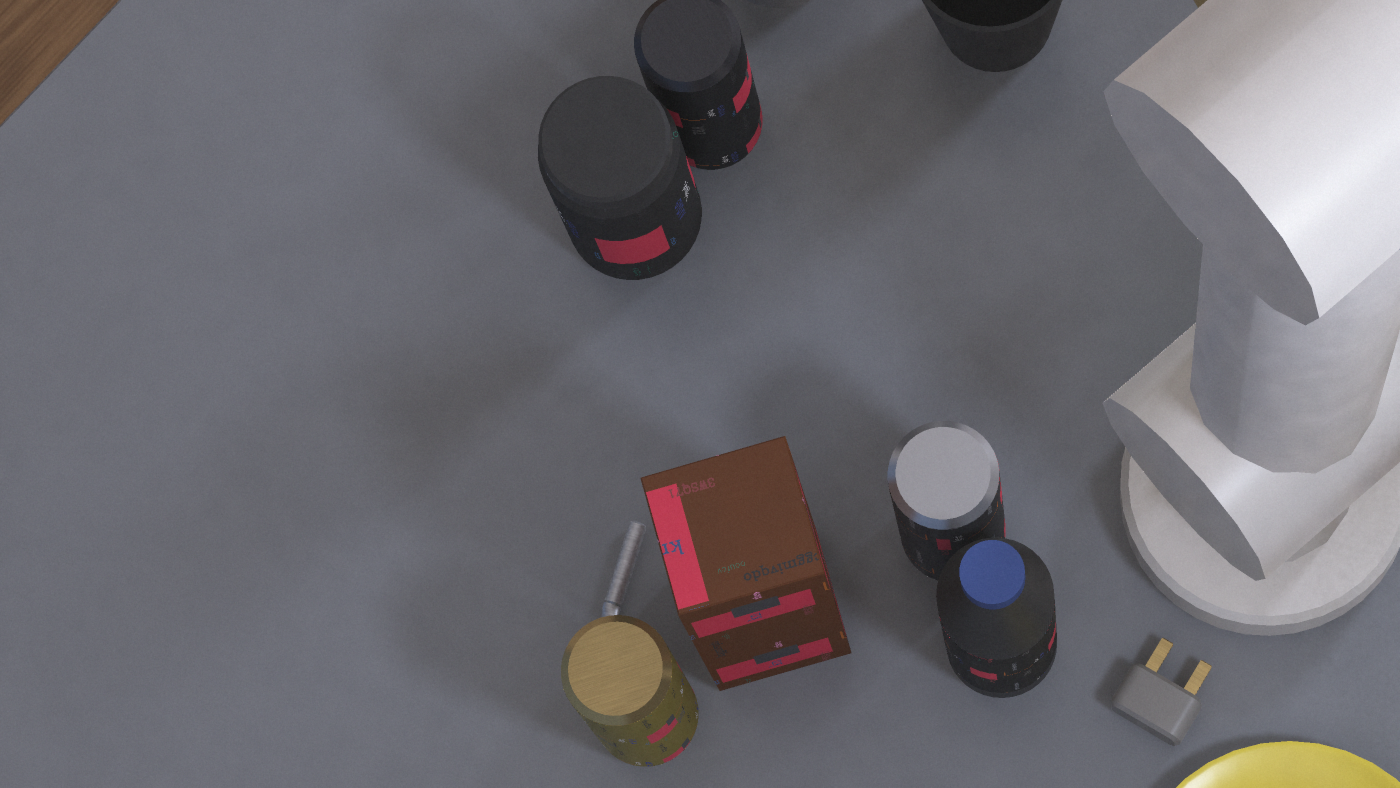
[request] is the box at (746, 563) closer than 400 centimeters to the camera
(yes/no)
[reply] yes
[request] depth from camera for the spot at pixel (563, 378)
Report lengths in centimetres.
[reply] roughly 201 centimeters
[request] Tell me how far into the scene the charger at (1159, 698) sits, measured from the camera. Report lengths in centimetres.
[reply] roughly 191 centimeters
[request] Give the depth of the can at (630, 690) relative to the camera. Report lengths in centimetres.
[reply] roughly 183 centimeters
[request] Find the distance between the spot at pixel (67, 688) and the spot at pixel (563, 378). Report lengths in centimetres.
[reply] roughly 30 centimeters
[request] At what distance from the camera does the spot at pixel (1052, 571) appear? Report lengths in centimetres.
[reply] roughly 196 centimeters
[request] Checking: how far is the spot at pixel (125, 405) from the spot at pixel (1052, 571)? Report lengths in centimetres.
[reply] roughly 49 centimeters
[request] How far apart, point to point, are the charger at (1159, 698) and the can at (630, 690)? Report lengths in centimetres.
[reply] roughly 27 centimeters
